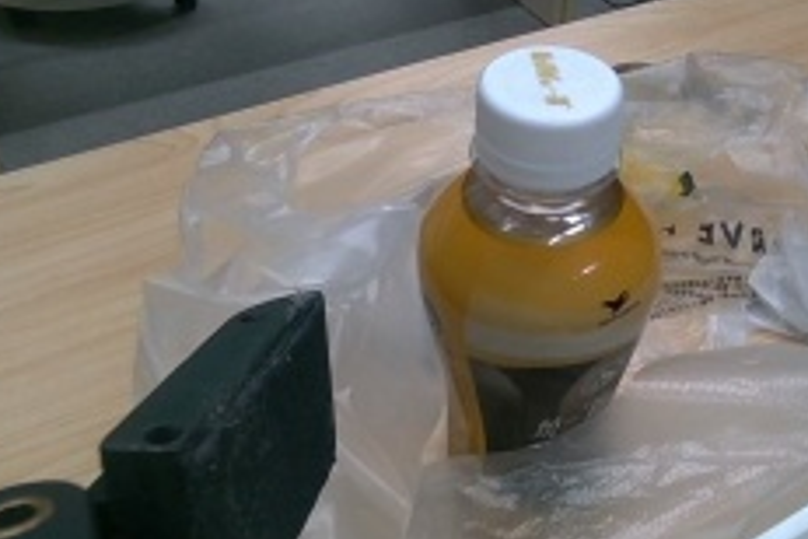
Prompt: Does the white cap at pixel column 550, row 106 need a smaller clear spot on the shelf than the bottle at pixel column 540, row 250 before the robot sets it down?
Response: yes

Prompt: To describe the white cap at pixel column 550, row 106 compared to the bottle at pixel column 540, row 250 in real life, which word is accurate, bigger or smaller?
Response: smaller

